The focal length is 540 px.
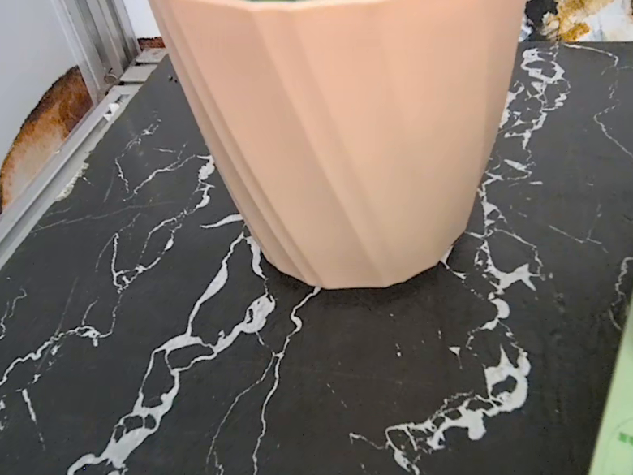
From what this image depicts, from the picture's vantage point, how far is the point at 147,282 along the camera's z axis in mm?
259

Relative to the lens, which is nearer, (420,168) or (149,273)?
(420,168)

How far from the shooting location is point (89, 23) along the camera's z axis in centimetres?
45.5

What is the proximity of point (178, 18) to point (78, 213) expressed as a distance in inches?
6.82

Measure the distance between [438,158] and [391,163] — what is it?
1.8cm

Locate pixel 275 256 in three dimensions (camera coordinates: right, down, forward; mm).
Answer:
(-17, 9, 234)

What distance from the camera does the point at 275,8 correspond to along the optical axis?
145 mm

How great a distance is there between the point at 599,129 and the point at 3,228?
353 millimetres

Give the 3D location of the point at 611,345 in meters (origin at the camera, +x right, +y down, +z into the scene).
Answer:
(0.113, 0.039, 0.201)

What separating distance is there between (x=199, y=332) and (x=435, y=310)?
10.1cm

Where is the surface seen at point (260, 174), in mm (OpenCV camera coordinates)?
(-19, -20, 193)

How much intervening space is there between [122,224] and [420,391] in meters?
0.179

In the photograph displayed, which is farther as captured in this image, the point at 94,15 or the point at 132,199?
the point at 94,15

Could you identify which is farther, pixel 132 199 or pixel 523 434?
pixel 132 199

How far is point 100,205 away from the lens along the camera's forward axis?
0.308m

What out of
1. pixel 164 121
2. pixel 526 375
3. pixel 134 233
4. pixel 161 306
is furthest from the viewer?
pixel 164 121

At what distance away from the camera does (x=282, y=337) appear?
22.5cm

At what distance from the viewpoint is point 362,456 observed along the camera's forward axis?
183mm

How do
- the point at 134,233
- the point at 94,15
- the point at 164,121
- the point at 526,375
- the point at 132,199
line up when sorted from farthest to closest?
the point at 94,15 > the point at 164,121 > the point at 132,199 > the point at 134,233 > the point at 526,375

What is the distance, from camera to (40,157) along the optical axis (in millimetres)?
426

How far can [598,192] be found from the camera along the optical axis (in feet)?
0.863

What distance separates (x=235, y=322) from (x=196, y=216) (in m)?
0.075

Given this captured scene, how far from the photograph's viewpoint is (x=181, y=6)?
0.524ft
